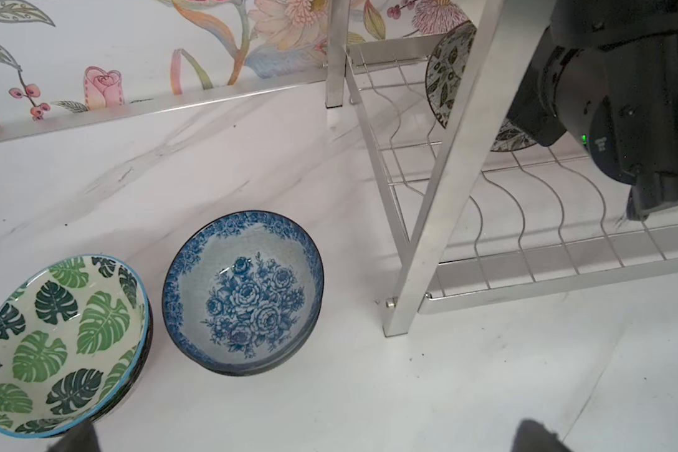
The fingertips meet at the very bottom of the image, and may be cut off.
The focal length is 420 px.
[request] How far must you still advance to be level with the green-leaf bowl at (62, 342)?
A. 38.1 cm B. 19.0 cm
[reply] B
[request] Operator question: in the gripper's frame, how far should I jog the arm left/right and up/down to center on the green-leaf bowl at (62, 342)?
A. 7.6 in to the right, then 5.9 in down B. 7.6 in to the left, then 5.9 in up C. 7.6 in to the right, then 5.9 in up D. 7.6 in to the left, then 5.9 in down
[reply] D
